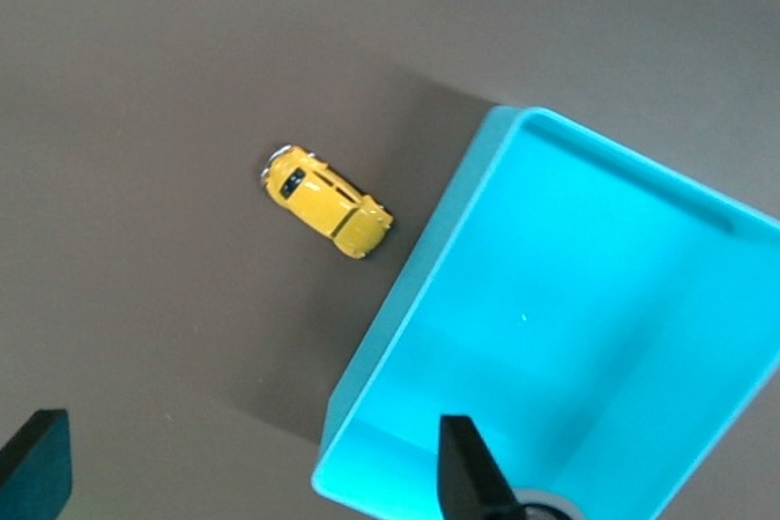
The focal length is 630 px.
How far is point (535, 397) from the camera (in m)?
0.538
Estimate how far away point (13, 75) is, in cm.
49.1
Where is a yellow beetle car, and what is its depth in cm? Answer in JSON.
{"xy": [299, 181], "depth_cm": 46.8}
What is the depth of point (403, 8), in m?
0.463
